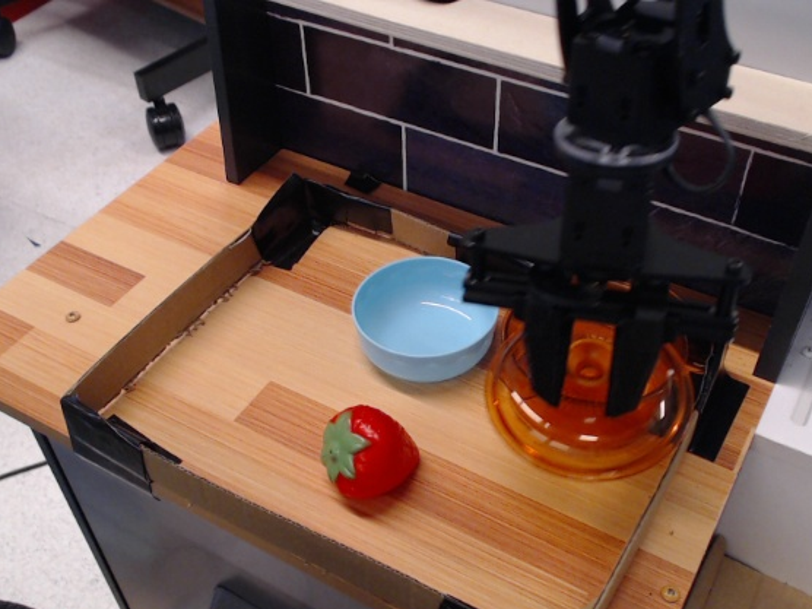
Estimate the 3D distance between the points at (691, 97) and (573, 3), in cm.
4.8
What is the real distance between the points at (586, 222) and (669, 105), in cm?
4.7
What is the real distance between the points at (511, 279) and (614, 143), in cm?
7.3
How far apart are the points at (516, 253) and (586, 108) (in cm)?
5.9
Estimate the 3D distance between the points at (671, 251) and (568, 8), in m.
0.094
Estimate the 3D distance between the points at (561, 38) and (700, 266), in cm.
9.3
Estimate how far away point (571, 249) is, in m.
0.313
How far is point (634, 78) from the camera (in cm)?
27.0
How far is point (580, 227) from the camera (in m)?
0.307
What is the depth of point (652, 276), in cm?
31.1
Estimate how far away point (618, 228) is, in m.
0.303
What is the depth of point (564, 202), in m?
0.305
